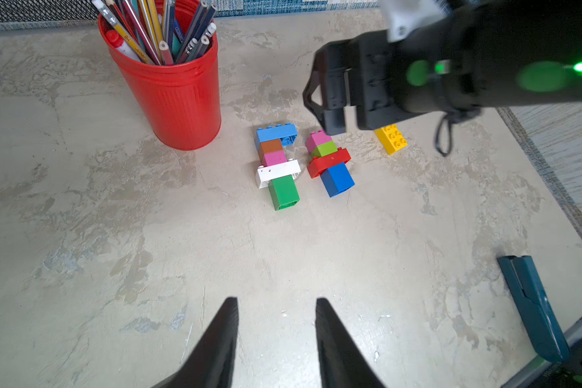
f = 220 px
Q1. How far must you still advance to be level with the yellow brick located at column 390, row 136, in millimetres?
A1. about 332 mm

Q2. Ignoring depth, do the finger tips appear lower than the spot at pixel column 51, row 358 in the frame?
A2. no

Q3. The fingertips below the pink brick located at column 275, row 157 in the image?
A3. yes

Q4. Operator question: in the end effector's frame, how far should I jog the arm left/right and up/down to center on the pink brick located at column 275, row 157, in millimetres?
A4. 6 mm to the left, 31 mm down

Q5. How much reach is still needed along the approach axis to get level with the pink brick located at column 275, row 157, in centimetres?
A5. about 25.0 cm

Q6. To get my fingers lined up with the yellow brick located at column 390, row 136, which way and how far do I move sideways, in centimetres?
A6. 20.1 cm to the right

